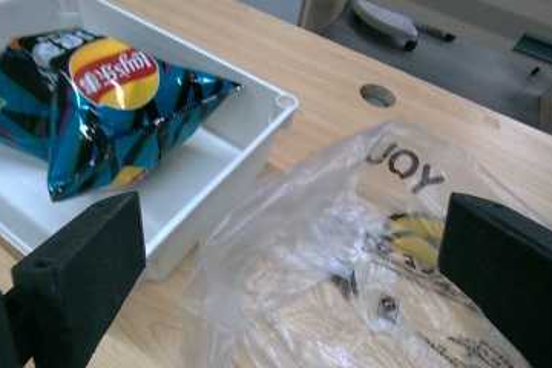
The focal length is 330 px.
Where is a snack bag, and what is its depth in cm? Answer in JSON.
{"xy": [75, 98], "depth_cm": 20.6}
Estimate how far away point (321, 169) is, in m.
0.249
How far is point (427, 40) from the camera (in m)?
1.862
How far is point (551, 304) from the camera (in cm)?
6.3
